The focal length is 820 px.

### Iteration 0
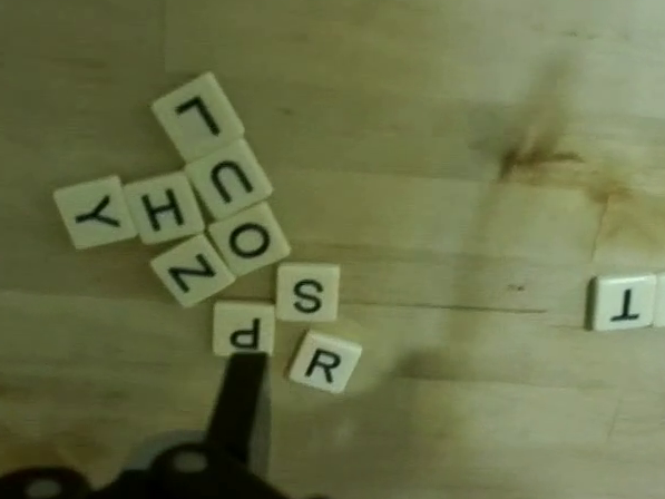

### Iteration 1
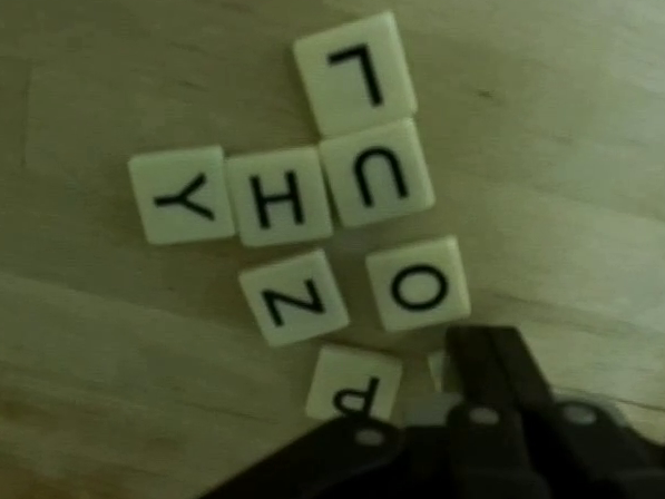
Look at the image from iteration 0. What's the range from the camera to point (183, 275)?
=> 238mm.
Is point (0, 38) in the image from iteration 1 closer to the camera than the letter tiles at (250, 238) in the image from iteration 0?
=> Yes.
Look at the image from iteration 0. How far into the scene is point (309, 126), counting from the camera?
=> 227mm.
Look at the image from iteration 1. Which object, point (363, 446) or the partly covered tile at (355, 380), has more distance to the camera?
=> The partly covered tile at (355, 380).
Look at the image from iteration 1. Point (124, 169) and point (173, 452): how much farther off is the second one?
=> 29mm.
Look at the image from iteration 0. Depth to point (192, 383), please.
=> 260mm.
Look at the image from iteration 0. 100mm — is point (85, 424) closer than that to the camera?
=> No.
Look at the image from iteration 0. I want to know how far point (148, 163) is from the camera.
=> 228mm.
